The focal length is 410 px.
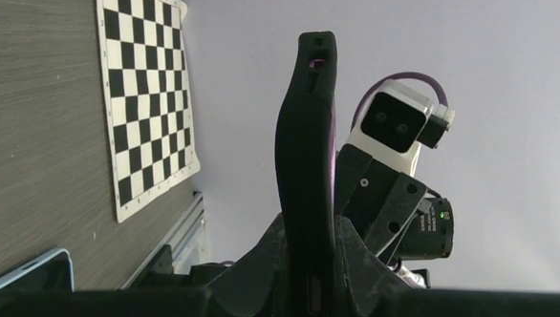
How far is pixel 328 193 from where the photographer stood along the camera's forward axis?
0.10m

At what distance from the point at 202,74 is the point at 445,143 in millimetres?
524

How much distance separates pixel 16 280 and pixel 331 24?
0.65 m

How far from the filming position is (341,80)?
0.83m

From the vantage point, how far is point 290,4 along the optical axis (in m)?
0.80

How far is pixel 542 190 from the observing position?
2.728 feet

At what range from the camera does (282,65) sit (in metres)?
0.83

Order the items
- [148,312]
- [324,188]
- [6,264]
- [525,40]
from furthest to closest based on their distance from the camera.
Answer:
[525,40], [6,264], [324,188], [148,312]

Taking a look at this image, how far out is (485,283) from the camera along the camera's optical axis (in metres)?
0.92

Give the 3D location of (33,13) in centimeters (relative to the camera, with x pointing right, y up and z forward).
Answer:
(-23.5, 13.9, 41.9)

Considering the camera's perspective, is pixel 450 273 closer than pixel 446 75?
No

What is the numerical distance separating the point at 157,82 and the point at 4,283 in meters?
0.40

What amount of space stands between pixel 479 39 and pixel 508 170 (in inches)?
11.12

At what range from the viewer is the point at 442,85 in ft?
2.62

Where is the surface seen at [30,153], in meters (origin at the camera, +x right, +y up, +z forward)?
(-0.238, 0.005, 0.416)

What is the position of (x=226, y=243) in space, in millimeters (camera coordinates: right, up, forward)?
(-123, -200, 976)

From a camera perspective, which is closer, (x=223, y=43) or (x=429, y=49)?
(x=429, y=49)

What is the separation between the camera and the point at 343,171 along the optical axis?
0.915ft

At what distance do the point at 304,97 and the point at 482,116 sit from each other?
816mm

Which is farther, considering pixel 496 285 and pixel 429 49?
pixel 496 285

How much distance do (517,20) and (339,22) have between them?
0.34m

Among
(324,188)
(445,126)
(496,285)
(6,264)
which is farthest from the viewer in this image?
(496,285)

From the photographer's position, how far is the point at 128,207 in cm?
60.6
